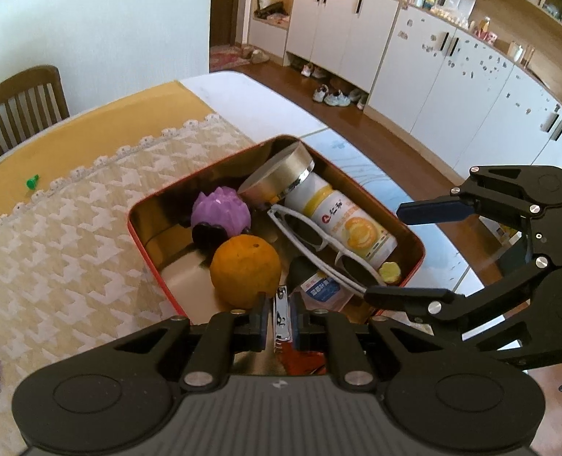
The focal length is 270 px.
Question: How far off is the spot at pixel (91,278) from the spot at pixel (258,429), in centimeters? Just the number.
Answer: 24.3

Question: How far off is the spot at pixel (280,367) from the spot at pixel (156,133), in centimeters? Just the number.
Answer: 33.2

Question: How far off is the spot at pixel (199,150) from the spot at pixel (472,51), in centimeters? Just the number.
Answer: 168.7

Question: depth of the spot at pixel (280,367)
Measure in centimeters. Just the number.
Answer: 19.2

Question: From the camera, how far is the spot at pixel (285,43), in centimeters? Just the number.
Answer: 213.1

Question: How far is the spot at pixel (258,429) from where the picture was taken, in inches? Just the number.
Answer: 1.7

